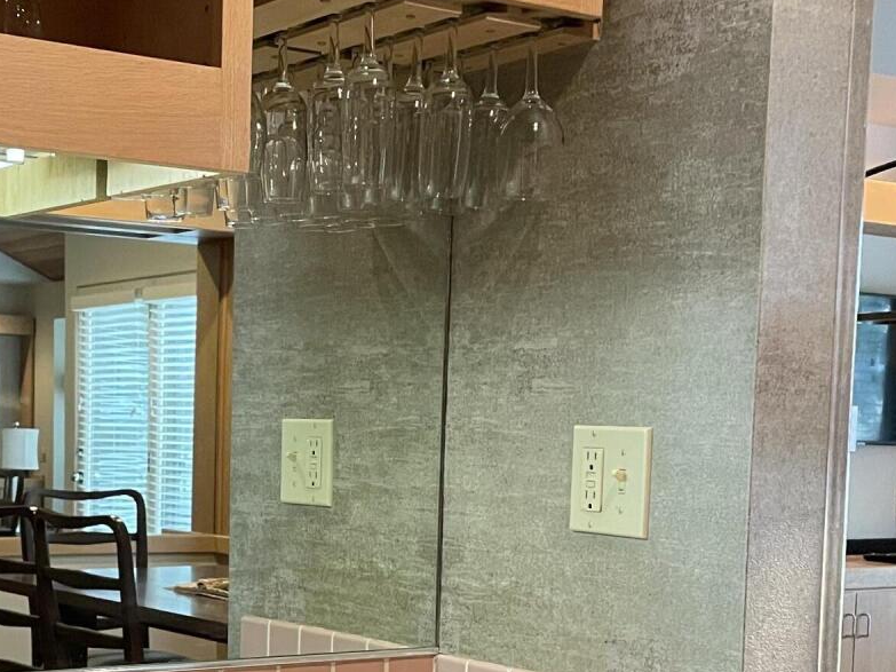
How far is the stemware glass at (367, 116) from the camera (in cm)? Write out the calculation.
Endpoints: (373, 15), (364, 215)
Actual size ≈ 19.9 cm
Apparent size = sqrt((373 - 364)^2 + (215 - 15)^2) = 200 px
Focal length ≈ 1720 px
Depth = focal length * actual size / apparent size = 1720 * 19.9 / 200 = 171.1 cm
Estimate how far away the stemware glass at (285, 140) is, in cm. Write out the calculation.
Endpoints: (283, 44), (281, 217)
Actual size ≈ 18.5 cm
Apparent size = sqrt((283 - 281)^2 + (217 - 44)^2) = 173 px
Depth = focal length * actual size / apparent size = 1720 * 18.5 / 173 = 183.9 cm
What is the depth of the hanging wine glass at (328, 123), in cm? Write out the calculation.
Endpoints: (332, 26), (332, 220)
Actual size ≈ 20.0 cm
Apparent size = 220 - 26 = 194 px
Depth = focal length * actual size / apparent size = 1720 * 20.0 / 194 = 177.3 cm
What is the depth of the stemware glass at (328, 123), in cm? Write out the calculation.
Endpoints: (334, 26), (332, 221)
Actual size ≈ 20.0 cm
Apparent size = sqrt((334 - 332)^2 + (221 - 26)^2) = 195 px
Depth = focal length * actual size / apparent size = 1720 * 20.0 / 195 = 176.4 cm
